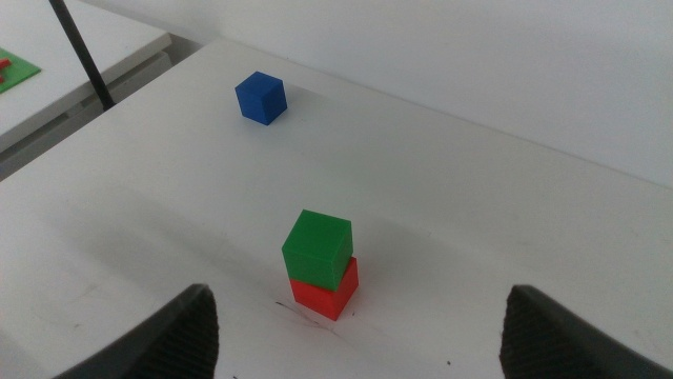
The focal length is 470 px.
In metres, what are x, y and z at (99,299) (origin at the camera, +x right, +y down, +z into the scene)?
(-0.254, 0.119, 0.527)

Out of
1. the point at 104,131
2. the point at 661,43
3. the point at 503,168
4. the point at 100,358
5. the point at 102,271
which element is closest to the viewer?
the point at 100,358

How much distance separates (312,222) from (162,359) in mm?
350

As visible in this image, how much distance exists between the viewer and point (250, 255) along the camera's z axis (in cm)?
55.0

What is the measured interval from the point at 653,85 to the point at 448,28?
240 millimetres

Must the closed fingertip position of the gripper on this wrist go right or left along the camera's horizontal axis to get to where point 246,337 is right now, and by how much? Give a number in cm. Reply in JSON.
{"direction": "left", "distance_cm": 9.1}

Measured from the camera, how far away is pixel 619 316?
460 mm

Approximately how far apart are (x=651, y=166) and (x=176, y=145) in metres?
0.623

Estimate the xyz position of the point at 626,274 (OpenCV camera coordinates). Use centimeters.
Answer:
(30.5, 8.5, 49.1)

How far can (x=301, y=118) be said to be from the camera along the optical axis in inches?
28.20

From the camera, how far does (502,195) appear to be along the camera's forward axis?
0.580 meters

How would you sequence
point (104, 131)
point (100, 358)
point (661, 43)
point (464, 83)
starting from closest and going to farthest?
point (100, 358), point (661, 43), point (464, 83), point (104, 131)

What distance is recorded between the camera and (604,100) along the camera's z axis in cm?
55.1

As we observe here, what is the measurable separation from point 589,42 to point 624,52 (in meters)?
0.036

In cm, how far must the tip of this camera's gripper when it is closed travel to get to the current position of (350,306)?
38.3

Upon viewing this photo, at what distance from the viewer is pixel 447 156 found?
63.4 cm

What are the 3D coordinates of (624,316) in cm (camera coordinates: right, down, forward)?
(28.4, 12.0, 46.0)

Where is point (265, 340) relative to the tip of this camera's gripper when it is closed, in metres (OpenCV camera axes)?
(-0.071, 0.116, 0.355)

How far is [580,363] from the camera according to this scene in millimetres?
86

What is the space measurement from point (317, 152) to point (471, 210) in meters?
0.223

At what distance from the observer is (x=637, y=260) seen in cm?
50.0

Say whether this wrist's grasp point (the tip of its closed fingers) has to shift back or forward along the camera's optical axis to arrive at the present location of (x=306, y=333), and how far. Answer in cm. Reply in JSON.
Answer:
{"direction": "forward", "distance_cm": 35.7}

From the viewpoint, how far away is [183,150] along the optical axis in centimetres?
68.9

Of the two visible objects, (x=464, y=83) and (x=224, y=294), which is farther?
(x=464, y=83)

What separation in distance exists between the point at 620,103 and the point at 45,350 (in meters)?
0.678

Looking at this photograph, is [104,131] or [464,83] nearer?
[464,83]

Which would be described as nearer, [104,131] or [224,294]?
[224,294]
